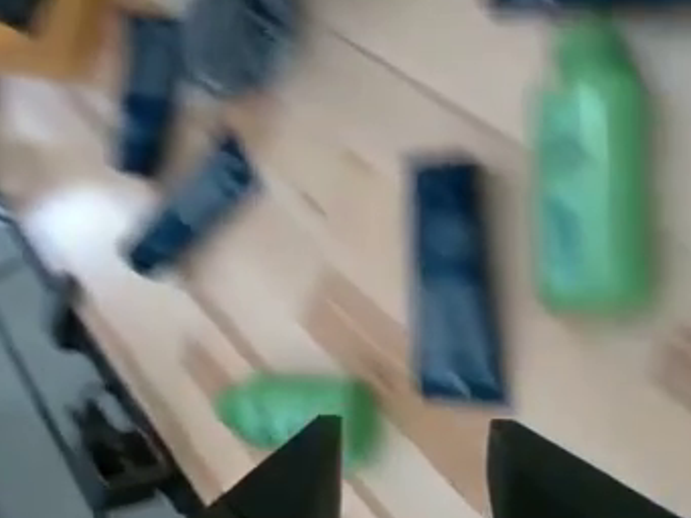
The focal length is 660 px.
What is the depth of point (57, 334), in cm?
52.9
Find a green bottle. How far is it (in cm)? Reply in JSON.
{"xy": [592, 255], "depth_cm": 21.7}
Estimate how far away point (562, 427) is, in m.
0.253
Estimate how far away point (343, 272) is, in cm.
32.7
